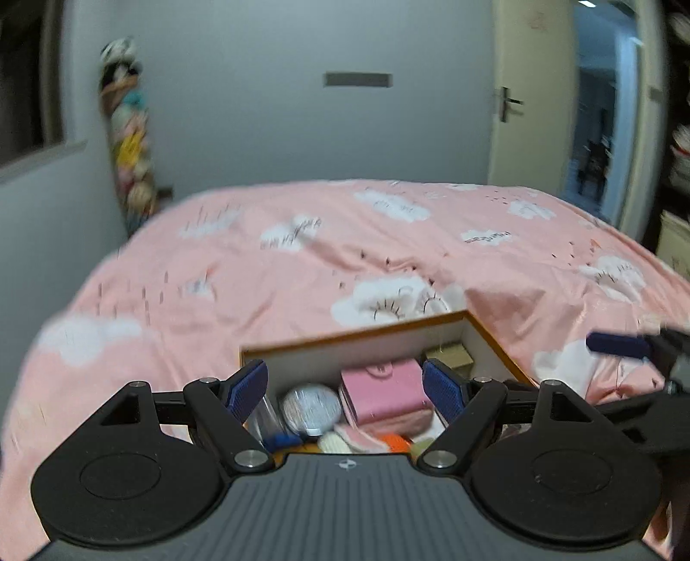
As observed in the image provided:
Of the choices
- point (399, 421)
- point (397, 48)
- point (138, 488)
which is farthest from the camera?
point (397, 48)

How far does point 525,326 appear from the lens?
44.6 cm

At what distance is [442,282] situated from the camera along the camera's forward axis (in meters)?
0.517

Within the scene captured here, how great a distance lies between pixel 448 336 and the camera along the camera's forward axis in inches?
16.08

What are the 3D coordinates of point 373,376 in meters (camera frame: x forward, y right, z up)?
(0.386, 0.029, -0.104)

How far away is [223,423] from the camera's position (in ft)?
0.241

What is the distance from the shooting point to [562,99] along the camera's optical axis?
144.6 cm

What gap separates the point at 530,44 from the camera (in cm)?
130.6

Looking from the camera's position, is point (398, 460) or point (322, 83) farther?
point (322, 83)

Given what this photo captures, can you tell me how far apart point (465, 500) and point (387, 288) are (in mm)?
484

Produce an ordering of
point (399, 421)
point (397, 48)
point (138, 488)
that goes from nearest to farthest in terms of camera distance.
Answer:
point (138, 488) → point (399, 421) → point (397, 48)

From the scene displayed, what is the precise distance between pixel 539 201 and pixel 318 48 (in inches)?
58.61

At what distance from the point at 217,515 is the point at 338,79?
202.4cm

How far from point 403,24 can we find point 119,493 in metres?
2.104

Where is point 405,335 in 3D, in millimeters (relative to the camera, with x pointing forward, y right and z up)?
(391, 68, -54)

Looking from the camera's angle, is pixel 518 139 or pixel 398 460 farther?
pixel 518 139

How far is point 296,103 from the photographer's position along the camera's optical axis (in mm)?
1704

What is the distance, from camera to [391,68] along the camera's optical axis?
1.549 metres

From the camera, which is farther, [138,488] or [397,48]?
[397,48]

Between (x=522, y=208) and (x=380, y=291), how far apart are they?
2.305ft

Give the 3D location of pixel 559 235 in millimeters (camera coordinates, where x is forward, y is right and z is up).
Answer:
(789, 606, 160)

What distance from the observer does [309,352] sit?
360 mm

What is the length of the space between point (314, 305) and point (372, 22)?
5.970ft
